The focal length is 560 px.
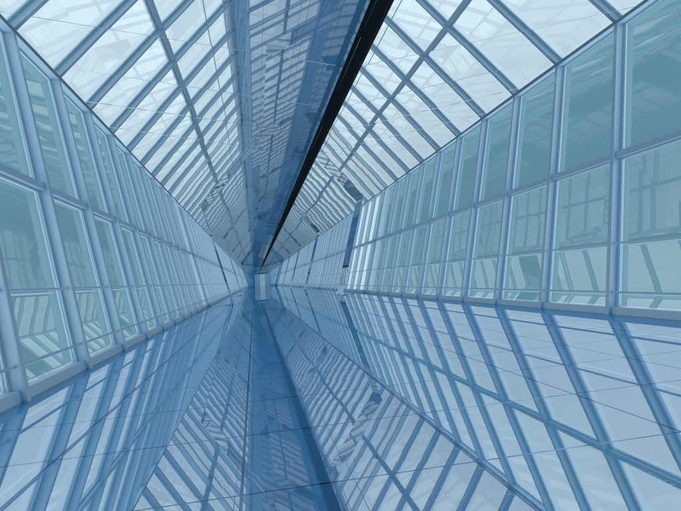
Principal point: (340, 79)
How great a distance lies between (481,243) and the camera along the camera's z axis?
30997 millimetres

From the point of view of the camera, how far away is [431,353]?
223 inches

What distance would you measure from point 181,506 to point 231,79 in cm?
697

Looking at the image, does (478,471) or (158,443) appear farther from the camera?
(158,443)

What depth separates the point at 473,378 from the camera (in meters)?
4.26

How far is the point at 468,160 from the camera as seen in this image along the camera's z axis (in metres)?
35.5

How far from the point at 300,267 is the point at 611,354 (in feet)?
196

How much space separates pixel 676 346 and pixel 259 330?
23.6 ft

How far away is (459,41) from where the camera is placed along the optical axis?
26.5 feet

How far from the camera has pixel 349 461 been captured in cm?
260

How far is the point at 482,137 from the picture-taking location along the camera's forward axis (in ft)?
48.9

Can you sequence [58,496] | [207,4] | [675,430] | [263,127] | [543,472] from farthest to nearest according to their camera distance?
[263,127] → [207,4] → [675,430] → [58,496] → [543,472]

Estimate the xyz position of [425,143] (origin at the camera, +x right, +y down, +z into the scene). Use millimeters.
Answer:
(2498, 1853, 16459)

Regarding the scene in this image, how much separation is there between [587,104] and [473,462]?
43744 mm

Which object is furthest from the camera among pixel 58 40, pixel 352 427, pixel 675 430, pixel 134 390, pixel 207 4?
pixel 58 40

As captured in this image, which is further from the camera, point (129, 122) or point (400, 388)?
point (129, 122)

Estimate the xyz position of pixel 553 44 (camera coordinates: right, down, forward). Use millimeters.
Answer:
(3680, -616, 9722)

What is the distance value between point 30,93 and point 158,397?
31.5 m

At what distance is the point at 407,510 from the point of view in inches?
79.6

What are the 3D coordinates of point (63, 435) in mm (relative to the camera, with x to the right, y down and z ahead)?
(-1752, 2248, 3562)

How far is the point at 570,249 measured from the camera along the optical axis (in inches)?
1360

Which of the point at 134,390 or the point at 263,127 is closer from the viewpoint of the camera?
the point at 134,390

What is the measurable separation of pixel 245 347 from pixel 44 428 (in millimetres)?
4050
